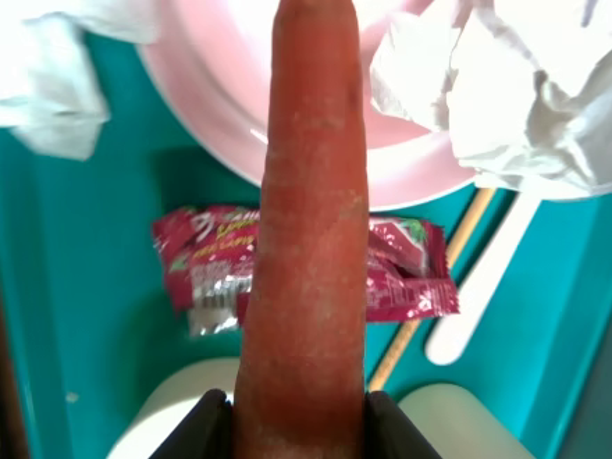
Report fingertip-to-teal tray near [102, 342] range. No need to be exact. 0.17 meters
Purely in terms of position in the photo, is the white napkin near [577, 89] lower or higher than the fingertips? higher
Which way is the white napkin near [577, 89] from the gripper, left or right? right
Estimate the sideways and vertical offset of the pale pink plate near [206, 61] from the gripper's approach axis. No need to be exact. left: 0.03 meters, then up: 0.06 meters
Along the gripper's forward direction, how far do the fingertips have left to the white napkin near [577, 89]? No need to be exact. 0.07 meters
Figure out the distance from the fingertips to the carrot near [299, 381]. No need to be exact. 0.02 meters
